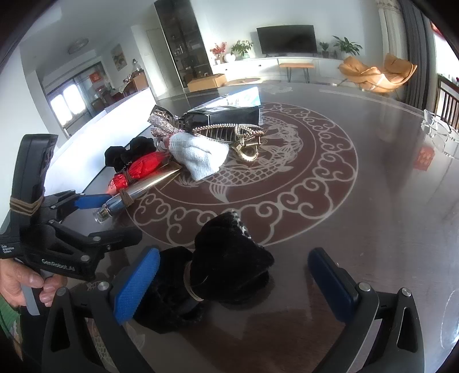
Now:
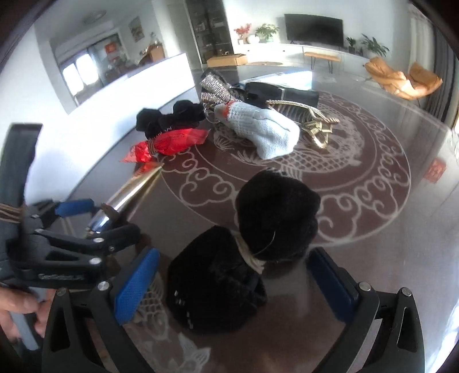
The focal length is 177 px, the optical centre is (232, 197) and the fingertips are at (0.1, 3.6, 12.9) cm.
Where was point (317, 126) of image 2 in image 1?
[240, 142]
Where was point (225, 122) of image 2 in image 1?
[170, 152]
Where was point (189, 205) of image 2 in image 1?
[139, 225]
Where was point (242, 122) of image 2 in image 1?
[177, 151]
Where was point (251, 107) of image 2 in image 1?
[185, 136]
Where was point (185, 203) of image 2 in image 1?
[137, 224]
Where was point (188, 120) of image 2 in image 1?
[142, 154]
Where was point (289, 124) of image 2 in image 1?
[213, 146]
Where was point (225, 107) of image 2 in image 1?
[168, 139]
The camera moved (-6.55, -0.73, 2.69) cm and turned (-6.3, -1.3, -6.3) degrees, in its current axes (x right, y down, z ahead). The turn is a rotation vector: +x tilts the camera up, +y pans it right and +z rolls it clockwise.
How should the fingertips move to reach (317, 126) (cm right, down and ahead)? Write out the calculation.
In image 1: (240, 142)
Lens distortion: too large to triangulate
Depth ≈ 15.7 cm
Right of the camera ≈ 8.7 cm
Down from the camera ≈ -7.2 cm
Offset = (right, down, depth) − fingertips = (8.7, -7.2, 15.7) − (0.1, 3.6, 12.9) = (8.6, -10.8, 2.8) cm
Would closing now pinch that exact spot? no
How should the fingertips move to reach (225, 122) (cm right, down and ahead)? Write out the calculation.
In image 1: (170, 152)
Lens distortion: too large to triangulate
Depth ≈ 19.9 cm
Right of the camera ≈ -0.9 cm
Down from the camera ≈ -9.0 cm
Offset = (right, down, depth) − fingertips = (-0.9, -9.0, 19.9) − (0.1, 3.6, 12.9) = (-1.0, -12.6, 7.0) cm
Would closing now pinch that exact spot? no
